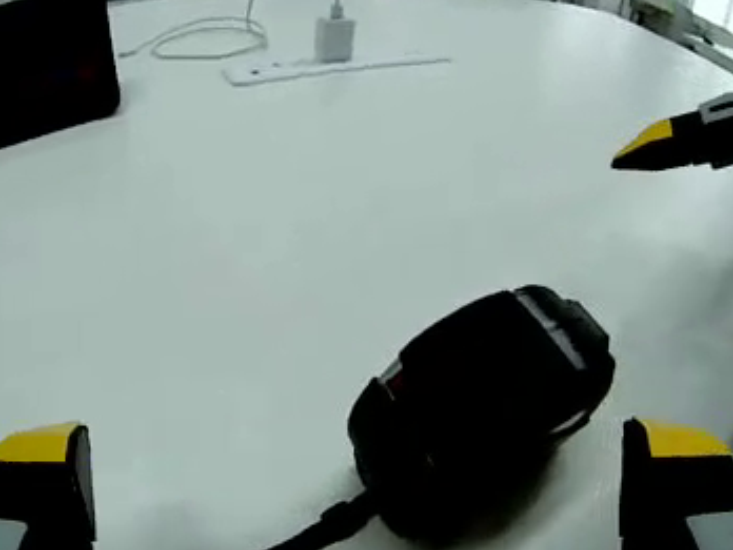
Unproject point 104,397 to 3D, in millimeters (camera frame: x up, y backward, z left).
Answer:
(-58, -170, 115)

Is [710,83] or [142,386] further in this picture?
[710,83]

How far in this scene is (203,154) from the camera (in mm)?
311

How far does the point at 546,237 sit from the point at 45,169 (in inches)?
14.82

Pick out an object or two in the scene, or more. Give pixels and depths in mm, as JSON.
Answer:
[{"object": "tape measure", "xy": [481, 407], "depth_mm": 110}]

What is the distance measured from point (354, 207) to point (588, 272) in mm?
155

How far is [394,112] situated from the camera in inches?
15.38

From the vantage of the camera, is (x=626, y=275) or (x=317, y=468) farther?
(x=626, y=275)

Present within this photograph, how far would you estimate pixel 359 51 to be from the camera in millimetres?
514

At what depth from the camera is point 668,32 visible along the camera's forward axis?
3.34 meters

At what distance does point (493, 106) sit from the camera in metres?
0.43

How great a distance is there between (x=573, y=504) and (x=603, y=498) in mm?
15

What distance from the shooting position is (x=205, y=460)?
160 mm

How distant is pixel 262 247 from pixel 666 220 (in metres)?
0.32

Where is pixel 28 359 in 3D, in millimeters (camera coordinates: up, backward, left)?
(-48, -172, 165)

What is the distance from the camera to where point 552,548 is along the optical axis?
143 millimetres

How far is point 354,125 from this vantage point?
1.194 feet
